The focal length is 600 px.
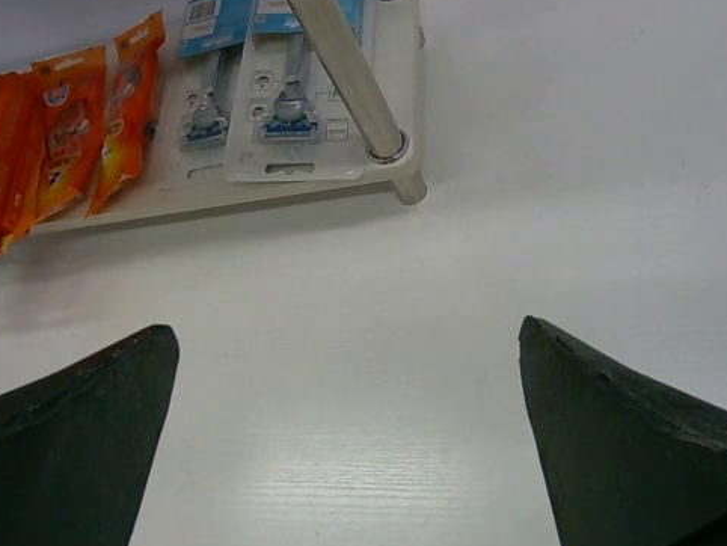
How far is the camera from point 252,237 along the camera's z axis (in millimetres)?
504

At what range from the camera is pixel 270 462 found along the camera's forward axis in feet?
1.38

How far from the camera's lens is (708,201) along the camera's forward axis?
0.39m

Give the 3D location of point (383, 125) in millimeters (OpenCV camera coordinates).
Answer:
(13, -94, 379)

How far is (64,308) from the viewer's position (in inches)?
21.42

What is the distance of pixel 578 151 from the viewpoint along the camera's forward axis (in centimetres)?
43.6

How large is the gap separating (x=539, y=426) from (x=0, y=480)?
103mm

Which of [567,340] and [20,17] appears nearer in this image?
[567,340]

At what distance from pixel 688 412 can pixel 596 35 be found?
1.509ft

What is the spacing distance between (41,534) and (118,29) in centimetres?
70.0

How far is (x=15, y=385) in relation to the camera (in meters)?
0.53

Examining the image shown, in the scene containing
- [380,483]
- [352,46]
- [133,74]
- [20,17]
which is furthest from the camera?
[20,17]

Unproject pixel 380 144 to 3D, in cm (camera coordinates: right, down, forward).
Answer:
(1.2, -8.6, 39.4)

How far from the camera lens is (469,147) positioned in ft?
1.54

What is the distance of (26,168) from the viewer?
501 mm

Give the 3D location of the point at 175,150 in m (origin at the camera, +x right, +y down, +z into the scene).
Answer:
(-0.150, -0.099, 0.476)

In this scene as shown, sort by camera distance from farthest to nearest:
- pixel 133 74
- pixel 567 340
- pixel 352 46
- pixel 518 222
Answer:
pixel 133 74 → pixel 518 222 → pixel 352 46 → pixel 567 340

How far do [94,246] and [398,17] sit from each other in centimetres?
34.8

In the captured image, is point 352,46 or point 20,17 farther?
point 20,17

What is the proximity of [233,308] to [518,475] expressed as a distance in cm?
25.1

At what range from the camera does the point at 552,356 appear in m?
0.12

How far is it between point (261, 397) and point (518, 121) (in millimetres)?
288

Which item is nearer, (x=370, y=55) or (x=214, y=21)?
(x=370, y=55)
